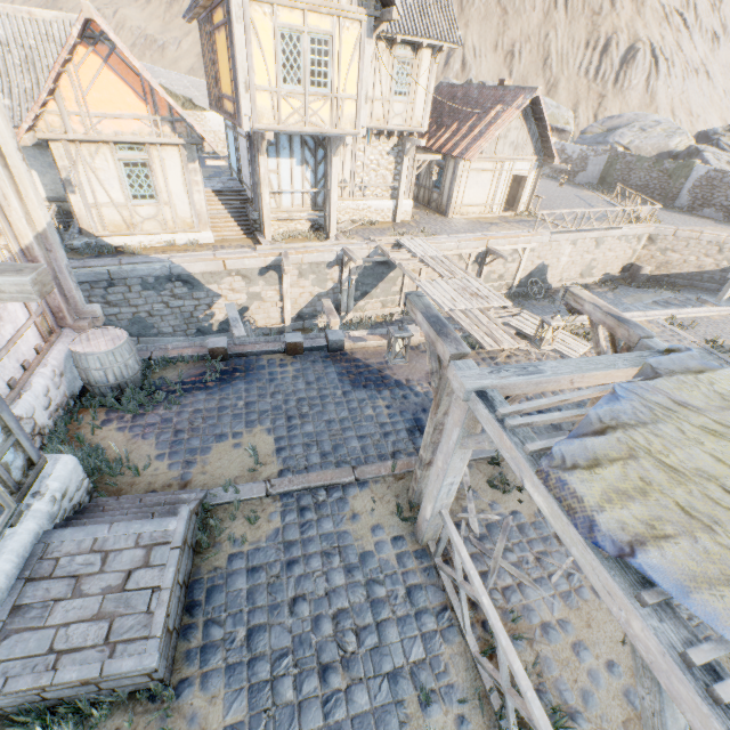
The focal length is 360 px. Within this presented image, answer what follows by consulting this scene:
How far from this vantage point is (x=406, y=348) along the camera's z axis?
18.0ft

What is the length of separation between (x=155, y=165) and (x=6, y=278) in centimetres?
1238

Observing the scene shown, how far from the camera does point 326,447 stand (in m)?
6.61

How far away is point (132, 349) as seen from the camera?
23.1ft

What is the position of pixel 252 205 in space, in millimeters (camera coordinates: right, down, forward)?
(-4555, -6451, 14797)

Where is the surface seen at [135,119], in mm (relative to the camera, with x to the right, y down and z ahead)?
(-7059, -7550, 11211)

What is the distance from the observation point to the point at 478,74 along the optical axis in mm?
52312

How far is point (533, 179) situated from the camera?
2120 centimetres

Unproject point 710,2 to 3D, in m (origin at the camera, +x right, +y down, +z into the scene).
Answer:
(62.27, -65.36, 65.88)

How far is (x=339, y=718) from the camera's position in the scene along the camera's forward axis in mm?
3779

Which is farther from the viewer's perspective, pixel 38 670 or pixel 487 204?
pixel 487 204

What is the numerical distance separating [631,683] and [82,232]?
17.2m

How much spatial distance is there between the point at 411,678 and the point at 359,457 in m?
3.09

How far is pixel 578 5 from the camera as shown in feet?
179

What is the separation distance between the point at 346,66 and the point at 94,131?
789 cm

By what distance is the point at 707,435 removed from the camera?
309 cm

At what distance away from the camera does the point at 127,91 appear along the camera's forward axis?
35.5ft

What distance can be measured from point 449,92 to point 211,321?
64.7 ft

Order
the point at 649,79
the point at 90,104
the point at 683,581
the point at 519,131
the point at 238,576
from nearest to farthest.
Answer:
the point at 683,581 < the point at 238,576 < the point at 90,104 < the point at 519,131 < the point at 649,79

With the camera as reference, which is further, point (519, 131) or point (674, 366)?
point (519, 131)

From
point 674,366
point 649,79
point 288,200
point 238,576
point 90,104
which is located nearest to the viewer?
point 674,366

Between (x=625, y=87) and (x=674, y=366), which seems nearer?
(x=674, y=366)

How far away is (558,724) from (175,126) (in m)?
16.1
